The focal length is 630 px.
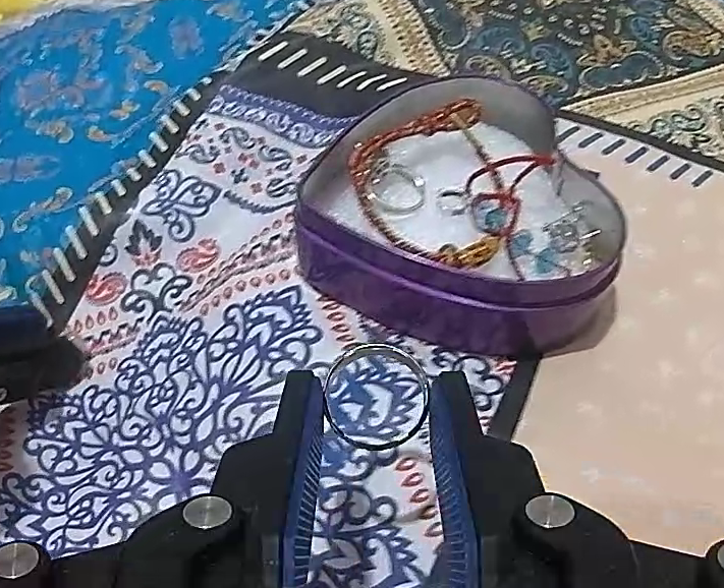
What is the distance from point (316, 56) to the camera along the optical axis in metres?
0.280

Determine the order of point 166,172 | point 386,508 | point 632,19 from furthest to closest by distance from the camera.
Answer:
point 632,19
point 166,172
point 386,508

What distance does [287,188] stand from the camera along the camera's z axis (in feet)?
0.818

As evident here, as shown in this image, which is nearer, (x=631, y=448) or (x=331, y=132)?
(x=631, y=448)

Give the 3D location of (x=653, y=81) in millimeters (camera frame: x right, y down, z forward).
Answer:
(140, -99, 266)

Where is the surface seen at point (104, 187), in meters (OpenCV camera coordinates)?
(-0.108, -0.043, 0.245)

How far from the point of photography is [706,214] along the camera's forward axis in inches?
8.62

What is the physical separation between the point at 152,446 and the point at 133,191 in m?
0.110

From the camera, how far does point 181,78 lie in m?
0.305

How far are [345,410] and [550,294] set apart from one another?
0.065 m

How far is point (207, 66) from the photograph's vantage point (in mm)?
306

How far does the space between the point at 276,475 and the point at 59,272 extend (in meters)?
0.173

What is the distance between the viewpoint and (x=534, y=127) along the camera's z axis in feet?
0.680

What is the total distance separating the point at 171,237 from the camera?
23.8 centimetres

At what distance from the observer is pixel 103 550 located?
7.6 cm

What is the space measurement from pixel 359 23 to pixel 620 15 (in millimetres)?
136

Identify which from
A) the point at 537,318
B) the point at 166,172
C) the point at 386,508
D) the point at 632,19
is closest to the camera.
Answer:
the point at 386,508

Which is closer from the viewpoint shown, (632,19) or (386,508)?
(386,508)

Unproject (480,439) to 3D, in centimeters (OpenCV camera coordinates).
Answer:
(1.9, 2.4, 9.8)

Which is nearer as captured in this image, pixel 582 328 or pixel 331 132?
pixel 582 328

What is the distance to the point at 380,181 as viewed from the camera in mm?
200

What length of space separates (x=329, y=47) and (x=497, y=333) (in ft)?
0.561

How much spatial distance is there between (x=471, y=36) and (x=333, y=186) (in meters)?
0.142
